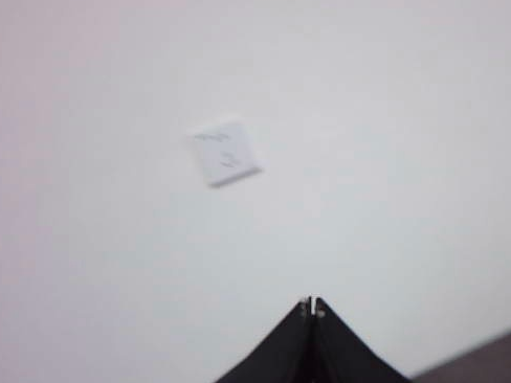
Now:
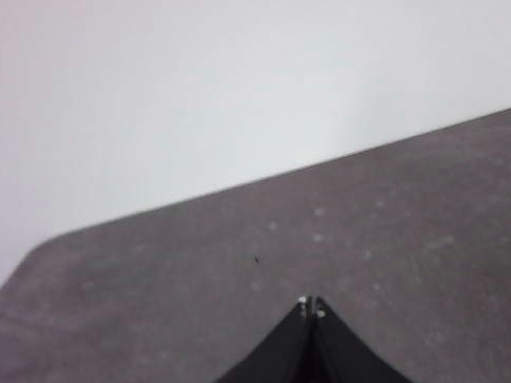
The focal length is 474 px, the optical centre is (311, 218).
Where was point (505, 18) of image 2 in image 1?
[494, 264]
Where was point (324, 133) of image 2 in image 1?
hidden
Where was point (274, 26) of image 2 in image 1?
hidden
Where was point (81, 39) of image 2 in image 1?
[145, 346]
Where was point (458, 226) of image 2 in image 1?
out of view
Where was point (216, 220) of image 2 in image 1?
out of view
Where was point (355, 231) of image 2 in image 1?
out of view
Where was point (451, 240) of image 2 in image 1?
out of view
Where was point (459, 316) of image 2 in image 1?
out of view
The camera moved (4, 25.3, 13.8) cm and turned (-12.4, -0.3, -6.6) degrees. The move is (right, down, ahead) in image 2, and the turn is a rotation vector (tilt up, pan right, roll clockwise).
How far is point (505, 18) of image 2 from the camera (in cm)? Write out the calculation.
In image 1: (494, 264)
Lens distortion: small
Without the rotation = (494, 264) rotated by (12.4, 0.3, 6.6) degrees = (496, 182)
Parallax in y = 182 - 18 = 164 px
Pixels from centre = 182 - 218 = -36 px
Depth = (focal length * move down - pixels from centre * move ahead) / parallax = (474 * 25.3 - (-36) * 13.8) / 164 = (11992.2 - (-496.8)) / 164 = 12489 / 164 = 76.2 cm
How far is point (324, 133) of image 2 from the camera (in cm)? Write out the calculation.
In image 1: hidden, so can't triangulate
Depth ~ 78.5 cm
